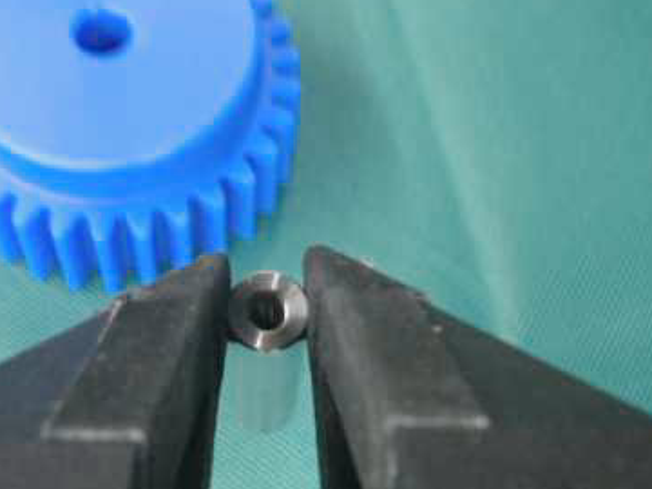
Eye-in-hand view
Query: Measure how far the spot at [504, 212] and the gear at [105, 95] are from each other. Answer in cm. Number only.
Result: 10.0
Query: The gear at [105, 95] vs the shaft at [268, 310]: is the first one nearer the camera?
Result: no
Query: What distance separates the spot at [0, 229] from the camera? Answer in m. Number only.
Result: 0.256
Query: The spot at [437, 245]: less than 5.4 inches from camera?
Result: no
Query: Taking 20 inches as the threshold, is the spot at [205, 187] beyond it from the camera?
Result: no
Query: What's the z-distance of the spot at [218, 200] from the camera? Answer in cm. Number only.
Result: 25.1
